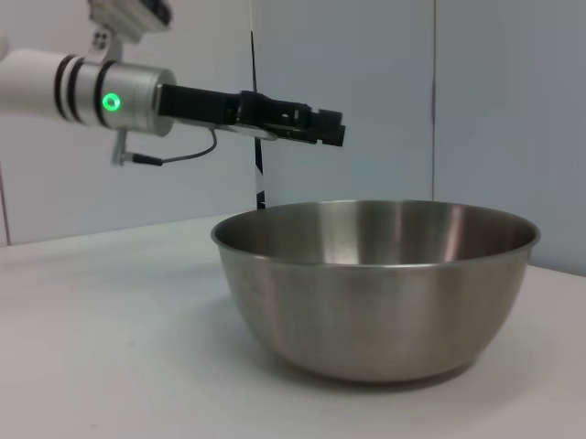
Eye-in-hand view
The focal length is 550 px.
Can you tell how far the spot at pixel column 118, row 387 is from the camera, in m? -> Somewhere near 0.415 m.
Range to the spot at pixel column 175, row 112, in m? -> Roughly 0.517 m.
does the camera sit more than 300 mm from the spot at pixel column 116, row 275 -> yes
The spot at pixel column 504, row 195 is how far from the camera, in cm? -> The depth is 64.8 cm.
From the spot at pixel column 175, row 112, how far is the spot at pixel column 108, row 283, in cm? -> Roughly 25.1 cm.
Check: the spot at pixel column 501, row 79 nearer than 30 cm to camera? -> no
